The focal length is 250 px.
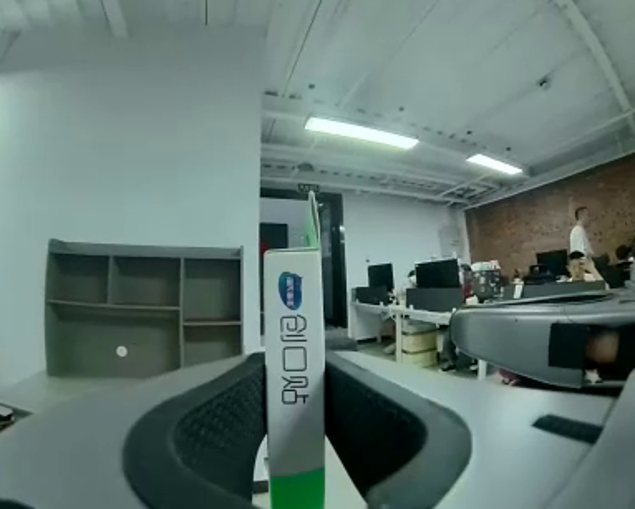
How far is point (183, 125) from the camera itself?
1072 mm

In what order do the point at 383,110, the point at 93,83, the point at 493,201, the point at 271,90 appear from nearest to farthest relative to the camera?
the point at 93,83
the point at 271,90
the point at 383,110
the point at 493,201

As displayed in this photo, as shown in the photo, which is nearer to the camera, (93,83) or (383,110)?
(93,83)

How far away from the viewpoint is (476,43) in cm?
143.0

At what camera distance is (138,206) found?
3.167ft

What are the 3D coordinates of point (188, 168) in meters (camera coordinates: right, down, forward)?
(-0.624, -0.419, 1.071)

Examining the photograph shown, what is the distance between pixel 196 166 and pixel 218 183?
5.48 inches

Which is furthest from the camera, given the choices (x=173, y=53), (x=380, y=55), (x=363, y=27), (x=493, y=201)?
(x=493, y=201)

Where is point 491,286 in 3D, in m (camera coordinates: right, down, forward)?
(1.691, 0.323, 2.238)

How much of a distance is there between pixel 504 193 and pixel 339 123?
423.8cm

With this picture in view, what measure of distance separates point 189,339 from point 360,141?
9.386 feet

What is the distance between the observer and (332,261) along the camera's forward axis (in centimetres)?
439.6

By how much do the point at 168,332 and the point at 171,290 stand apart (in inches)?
7.53

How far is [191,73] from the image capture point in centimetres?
110.4

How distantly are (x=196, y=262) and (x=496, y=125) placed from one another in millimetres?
3560

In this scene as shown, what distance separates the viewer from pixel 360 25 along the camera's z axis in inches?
52.70

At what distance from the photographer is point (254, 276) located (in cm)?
116.3

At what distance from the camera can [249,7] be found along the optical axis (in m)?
1.120

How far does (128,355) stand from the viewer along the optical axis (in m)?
0.906

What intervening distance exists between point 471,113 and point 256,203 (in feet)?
8.881

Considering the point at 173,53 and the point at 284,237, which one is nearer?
the point at 173,53

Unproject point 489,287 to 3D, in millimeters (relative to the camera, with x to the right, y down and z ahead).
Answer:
(1676, 339, 2243)

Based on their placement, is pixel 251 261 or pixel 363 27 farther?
pixel 363 27
